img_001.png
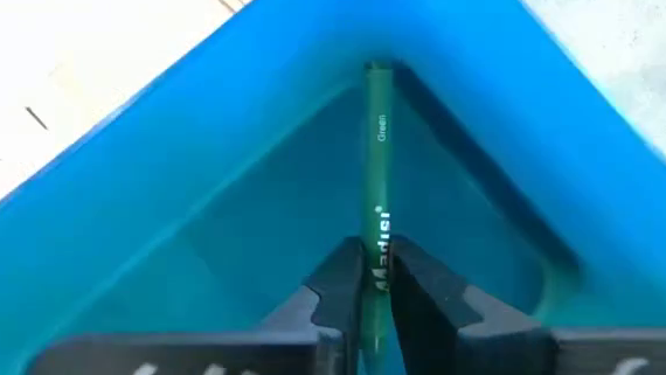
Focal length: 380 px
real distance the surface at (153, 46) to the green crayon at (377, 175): 90 mm
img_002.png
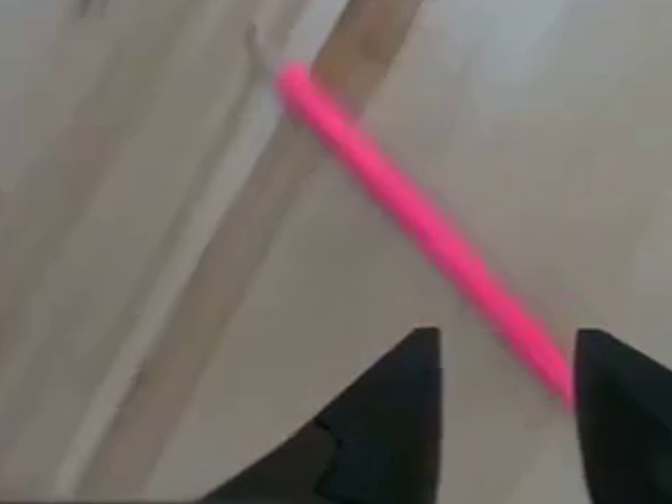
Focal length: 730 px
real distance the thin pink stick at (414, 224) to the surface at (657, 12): 77 mm
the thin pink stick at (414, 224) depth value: 164 mm
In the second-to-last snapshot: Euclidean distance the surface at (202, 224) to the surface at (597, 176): 113 mm
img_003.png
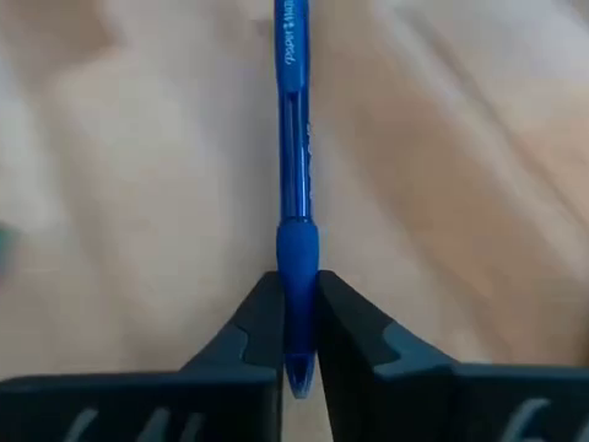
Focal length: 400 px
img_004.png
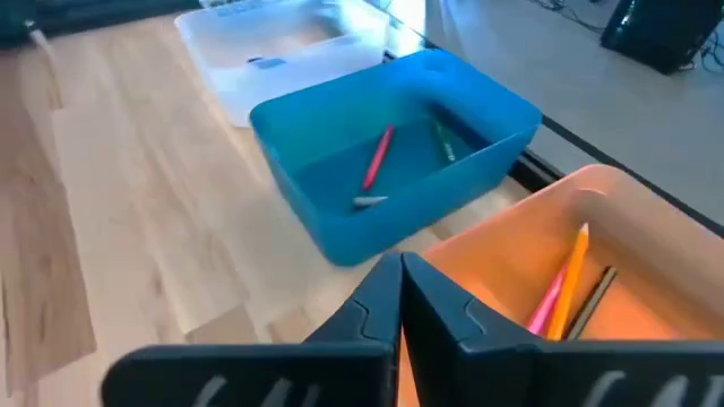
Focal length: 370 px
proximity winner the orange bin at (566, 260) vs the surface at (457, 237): the surface at (457, 237)
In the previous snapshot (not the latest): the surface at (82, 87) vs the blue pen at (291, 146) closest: the blue pen at (291, 146)
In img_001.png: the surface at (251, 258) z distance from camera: 127 mm
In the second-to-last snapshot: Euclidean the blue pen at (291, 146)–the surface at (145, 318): 66 mm
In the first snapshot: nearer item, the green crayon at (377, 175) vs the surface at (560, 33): the green crayon at (377, 175)
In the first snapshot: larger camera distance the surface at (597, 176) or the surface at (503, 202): the surface at (503, 202)
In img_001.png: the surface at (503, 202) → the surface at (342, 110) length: 62 mm
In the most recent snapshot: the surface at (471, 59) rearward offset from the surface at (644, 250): 1930 mm
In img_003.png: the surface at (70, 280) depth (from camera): 119 mm
